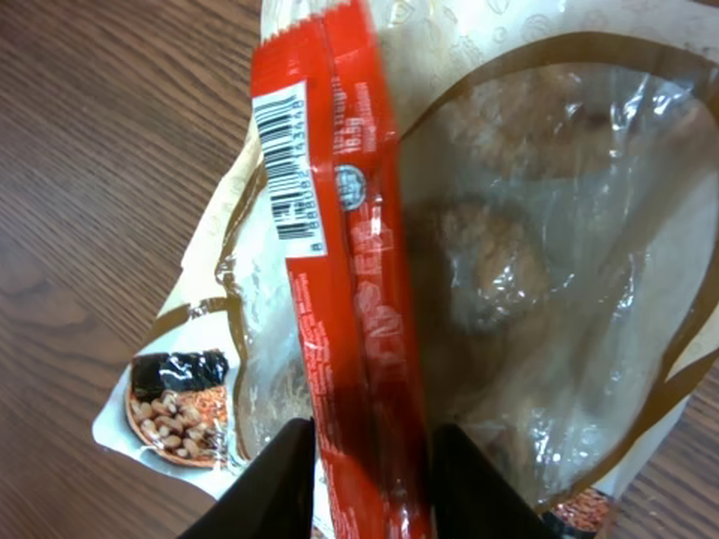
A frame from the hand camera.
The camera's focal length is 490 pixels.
Looking at this photo, what's the depth of pixel (116, 421)? (Unit: m) 0.134 metres
Can you tell how far pixel (264, 101) is from the camera? (Unit: m) 0.077 metres
Which is the more faraway one, pixel (475, 427) or pixel (181, 147)? pixel (181, 147)
What distance separates pixel (683, 165) from the camera? (Unit: m) 0.079 metres
Calculate the distance from pixel (310, 289) to pixel (390, 505). (Unit: m) 0.039 metres
